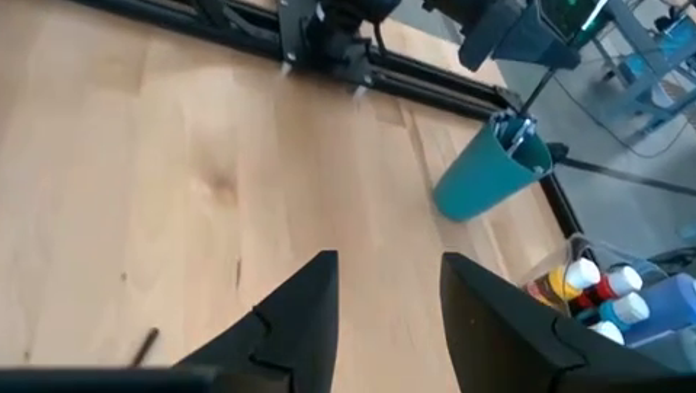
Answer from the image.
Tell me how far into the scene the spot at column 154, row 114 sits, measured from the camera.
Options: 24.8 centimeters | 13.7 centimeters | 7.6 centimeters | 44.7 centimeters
44.7 centimeters

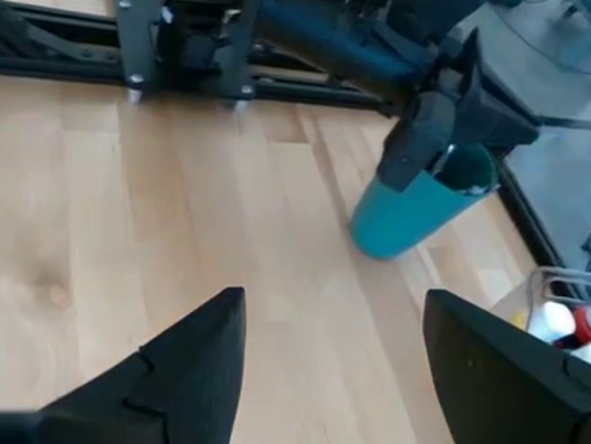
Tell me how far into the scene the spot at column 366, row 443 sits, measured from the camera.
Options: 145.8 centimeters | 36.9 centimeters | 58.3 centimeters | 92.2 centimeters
36.9 centimeters

